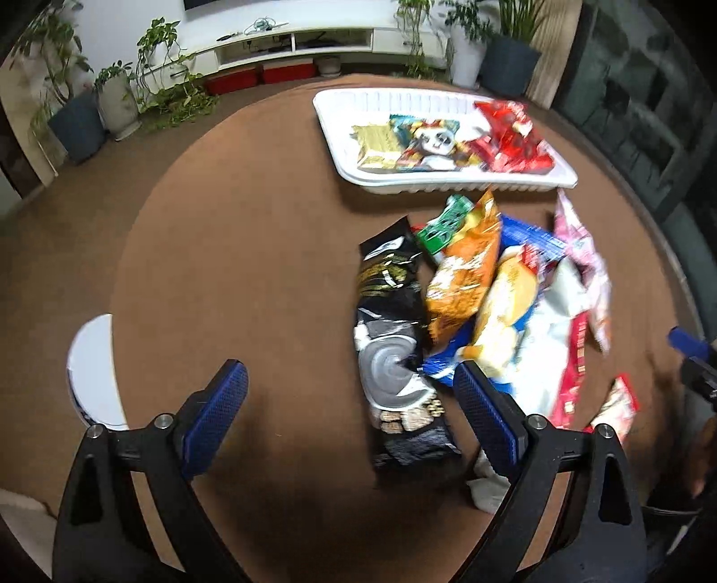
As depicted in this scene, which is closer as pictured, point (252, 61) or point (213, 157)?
point (213, 157)

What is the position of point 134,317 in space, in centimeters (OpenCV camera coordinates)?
(-20.9, 2.9, 20.6)

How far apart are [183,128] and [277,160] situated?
1.738m

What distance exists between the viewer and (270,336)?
20.7 cm

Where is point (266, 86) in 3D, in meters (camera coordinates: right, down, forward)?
(-0.636, -1.515, 1.619)

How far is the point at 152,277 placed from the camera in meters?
0.229

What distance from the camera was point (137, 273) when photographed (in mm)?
231

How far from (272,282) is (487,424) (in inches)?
7.83

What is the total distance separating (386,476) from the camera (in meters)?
0.158

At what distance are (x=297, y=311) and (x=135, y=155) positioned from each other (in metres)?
2.007

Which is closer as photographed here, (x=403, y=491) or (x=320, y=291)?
(x=403, y=491)

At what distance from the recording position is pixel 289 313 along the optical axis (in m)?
0.218

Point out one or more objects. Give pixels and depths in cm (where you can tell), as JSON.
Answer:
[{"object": "black packet", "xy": [395, 336]}, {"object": "gold packet", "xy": [377, 143]}, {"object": "round brown table", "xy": [247, 269], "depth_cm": 23.9}, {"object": "orange packet", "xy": [466, 273]}, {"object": "panda packet", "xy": [426, 143]}, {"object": "white tray", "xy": [448, 184]}]

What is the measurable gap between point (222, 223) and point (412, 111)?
31.8 cm

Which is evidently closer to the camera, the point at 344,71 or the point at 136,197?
the point at 136,197

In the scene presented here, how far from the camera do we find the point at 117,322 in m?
0.203

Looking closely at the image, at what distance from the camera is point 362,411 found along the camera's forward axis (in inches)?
7.11

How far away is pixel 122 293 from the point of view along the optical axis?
0.219 metres
